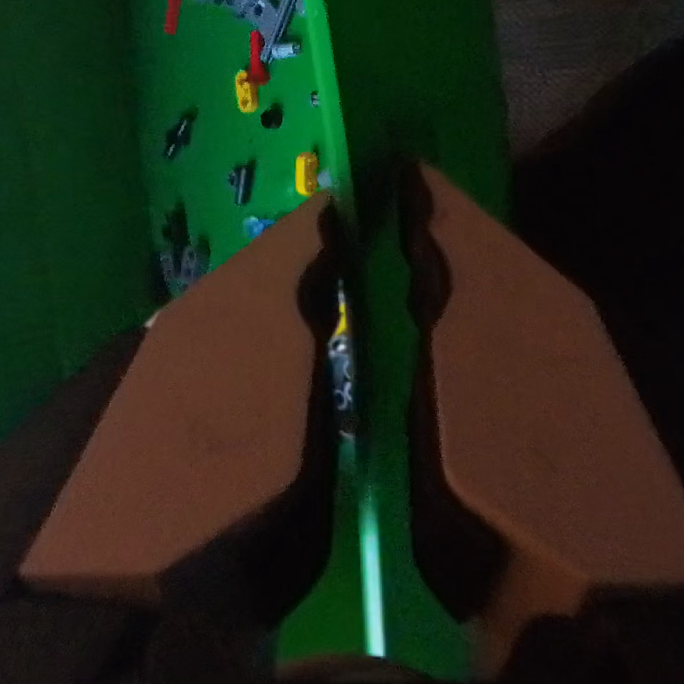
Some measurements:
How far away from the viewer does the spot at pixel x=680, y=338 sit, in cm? 20.4 centimeters
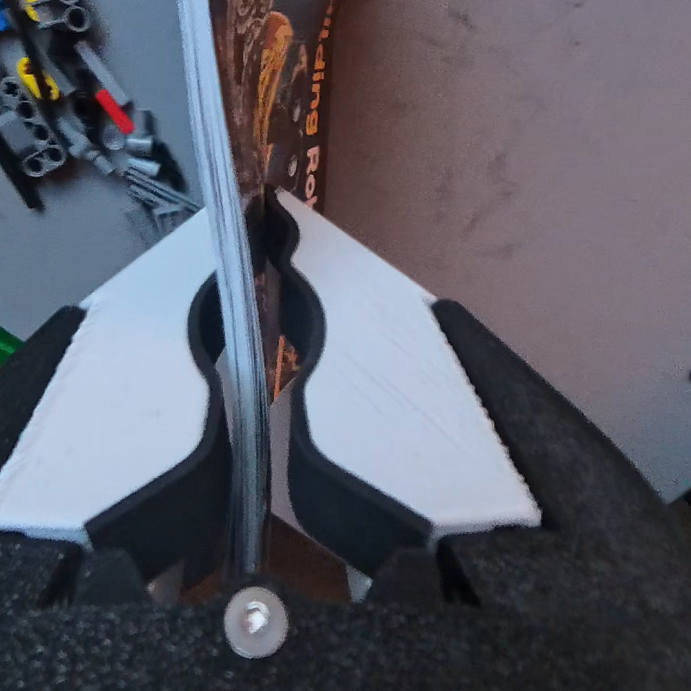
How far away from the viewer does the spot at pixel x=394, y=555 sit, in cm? 6.6 centimeters
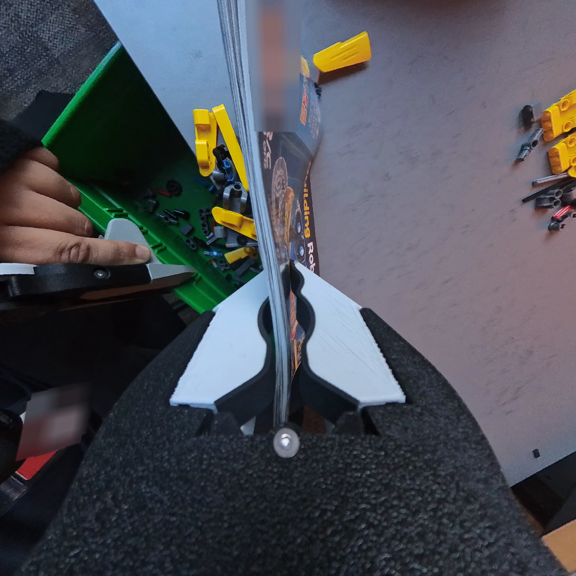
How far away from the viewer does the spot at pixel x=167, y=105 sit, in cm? 15.8 centimeters
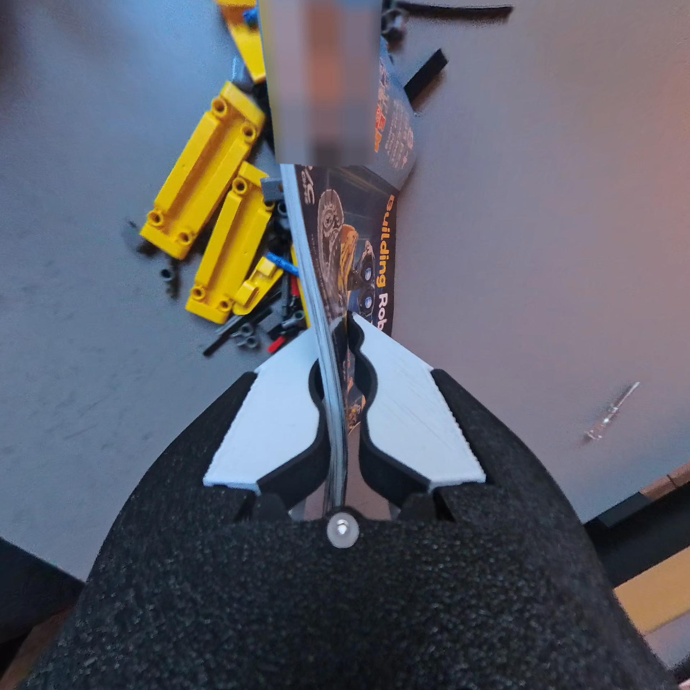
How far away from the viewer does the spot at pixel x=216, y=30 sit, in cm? 13.8 centimeters
